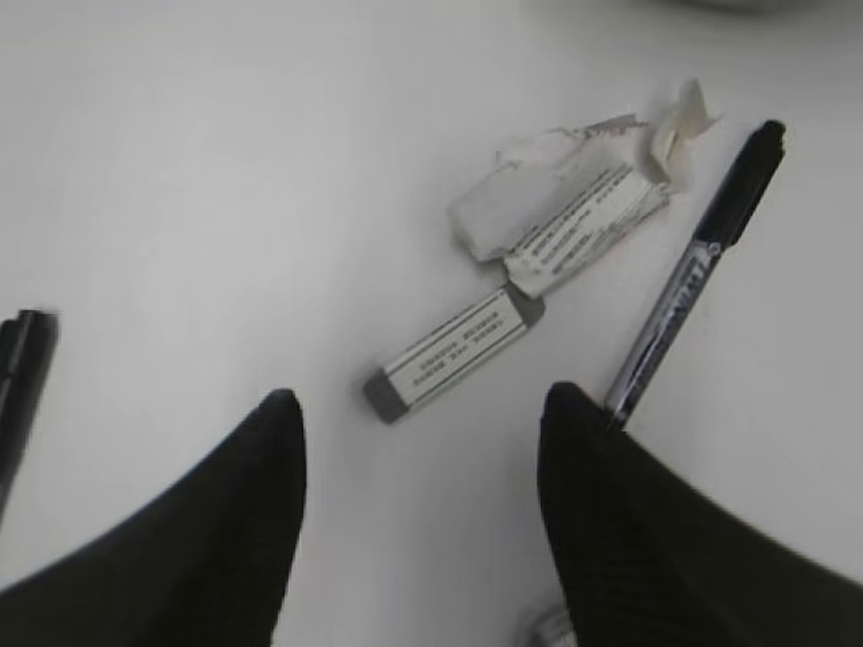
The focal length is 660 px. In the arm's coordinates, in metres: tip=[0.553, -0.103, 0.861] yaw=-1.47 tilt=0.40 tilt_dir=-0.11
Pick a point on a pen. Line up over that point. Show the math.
Pen: pixel (695, 270)
Going straight down, the gripper lands at: (399, 374)
Offset right in the picture ≈ 0.098 m
Offset up in the picture ≈ 0.031 m
Picture right, in the arm's axes = (cos(yaw), sin(yaw)) = (cos(-1.47), sin(-1.47)) = (0.101, -0.995)
Picture up, in the arm's axes = (-sin(yaw), cos(yaw)) = (0.995, 0.101)
Move = offset right * picture right + offset up * picture up = 0.098 * (0.101, -0.995) + 0.031 * (0.995, 0.101) = (0.041, -0.094) m
Goal = tip + move = (0.553, -0.103) + (0.041, -0.094) = (0.594, -0.197) m
Length of the move = sqrt(0.041^2 + (-0.094)^2) = 0.103 m
Lined up before the move (within 0.02 m)? 0.103 >= 0.02, so no
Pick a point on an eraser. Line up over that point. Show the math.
Eraser: pixel (452, 353)
Going straight down, the gripper lands at: (399, 374)
Offset right in the picture ≈ 0.016 m
Offset up in the picture ≈ 0.005 m
Picture right, in the arm's axes = (cos(yaw), sin(yaw)) = (cos(-1.47), sin(-1.47)) = (0.101, -0.995)
Picture up, in the arm's axes = (-sin(yaw), cos(yaw)) = (0.995, 0.101)
Move = offset right * picture right + offset up * picture up = 0.016 * (0.101, -0.995) + 0.005 * (0.995, 0.101) = (0.007, -0.015) m
Goal = tip + move = (0.553, -0.103) + (0.007, -0.015) = (0.560, -0.118) m
Length of the move = sqrt(0.007^2 + (-0.015)^2) = 0.017 m
Lined up before the move (within 0.02 m)? 0.017 < 0.02, so yes
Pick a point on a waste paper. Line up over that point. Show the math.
Waste paper: pixel (567, 202)
Going straight down, the gripper lands at: (399, 374)
Offset right in the picture ≈ 0.048 m
Offset up in the picture ≈ 0.050 m
Picture right, in the arm's axes = (cos(yaw), sin(yaw)) = (cos(-1.47), sin(-1.47)) = (0.101, -0.995)
Picture up, in the arm's axes = (-sin(yaw), cos(yaw)) = (0.995, 0.101)
Move = offset right * picture right + offset up * picture up = 0.048 * (0.101, -0.995) + 0.050 * (0.995, 0.101) = (0.055, -0.043) m
Goal = tip + move = (0.553, -0.103) + (0.055, -0.043) = (0.608, -0.146) m
Length of the move = sqrt(0.055^2 + (-0.043)^2) = 0.070 m
Lined up before the move (within 0.02 m)? 0.070 >= 0.02, so no
